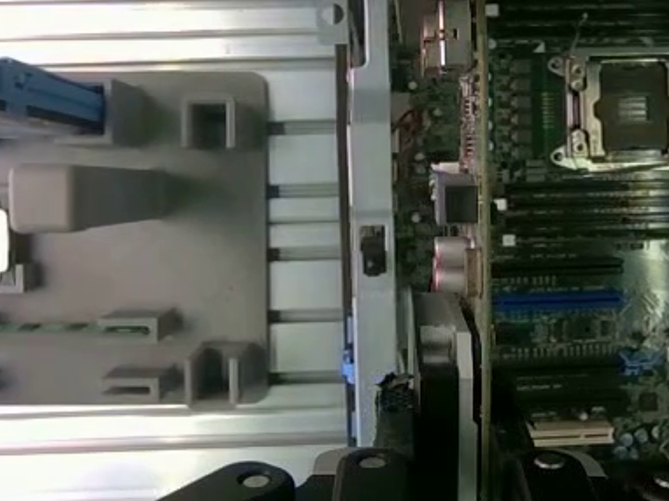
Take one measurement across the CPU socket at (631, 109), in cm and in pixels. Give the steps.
Real size ≈ 7.3 cm
Edges: (630, 49), (633, 168)
Size in the image = sqrt((633 - 630)^2 + (168 - 49)^2) = 119 px
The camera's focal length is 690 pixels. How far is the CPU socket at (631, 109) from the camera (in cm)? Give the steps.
Distance from the camera = focal length * real size / size in the image = 690 * 7.3 / 119 = 42.3 cm
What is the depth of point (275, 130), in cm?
43.8
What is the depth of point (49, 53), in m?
0.432
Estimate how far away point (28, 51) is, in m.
0.431
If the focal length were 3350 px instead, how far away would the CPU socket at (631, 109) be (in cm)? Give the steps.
Distance from the camera = focal length * real size / size in the image = 3350 * 7.3 / 119 = 205.5 cm
